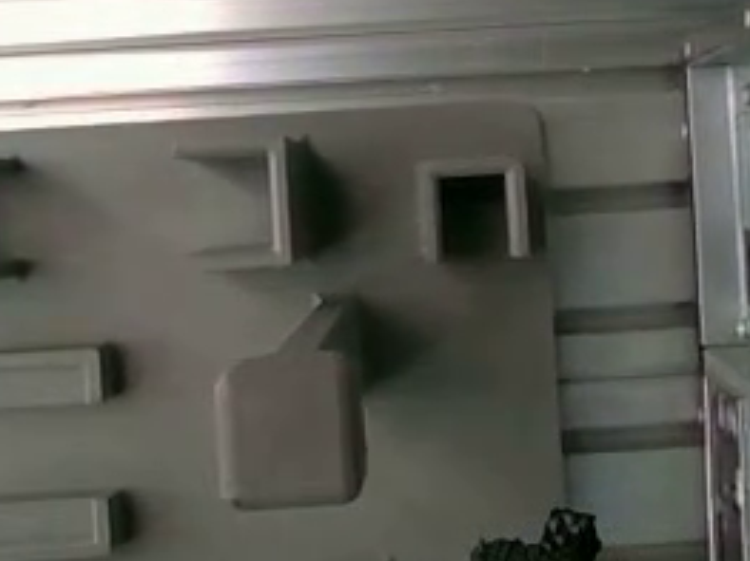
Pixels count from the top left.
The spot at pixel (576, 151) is 0.0 centimeters above the work surface.
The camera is 37.3 centimeters above the work surface.
